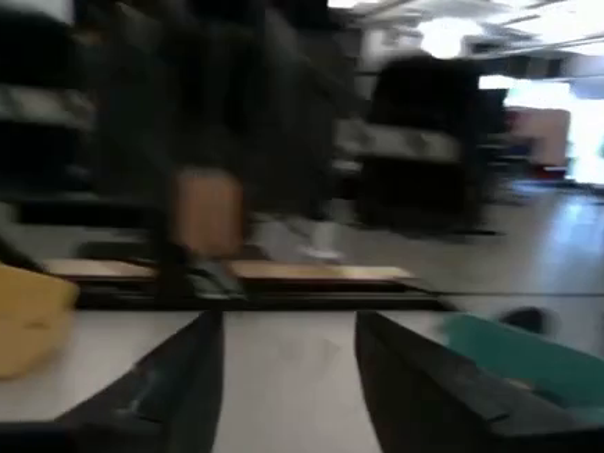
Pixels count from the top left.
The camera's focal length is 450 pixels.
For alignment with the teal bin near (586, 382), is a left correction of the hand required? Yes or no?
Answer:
No.
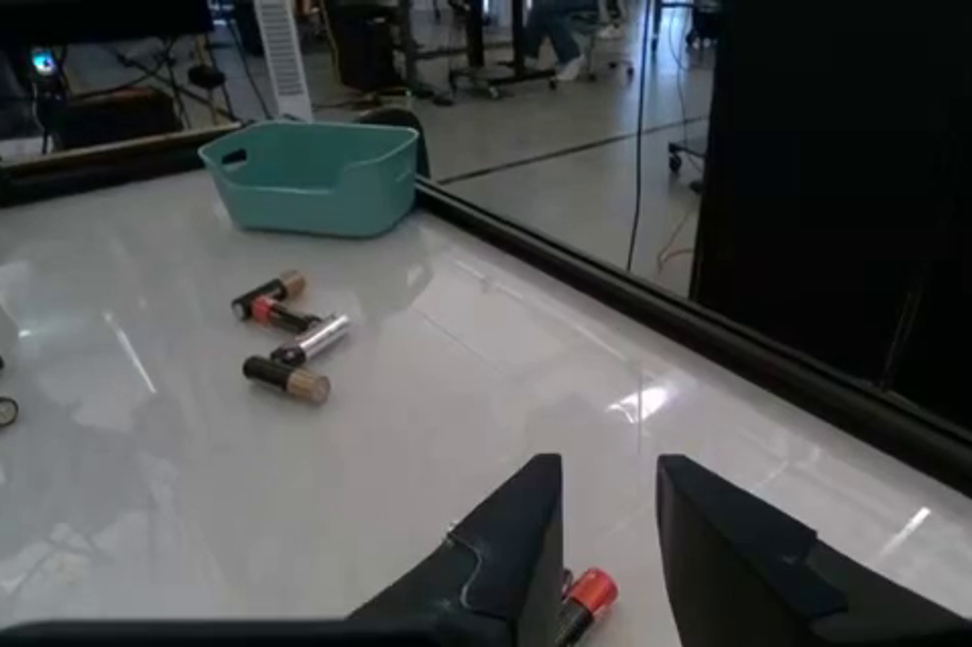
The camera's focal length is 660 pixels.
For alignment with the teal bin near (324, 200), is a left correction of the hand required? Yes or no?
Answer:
Yes.
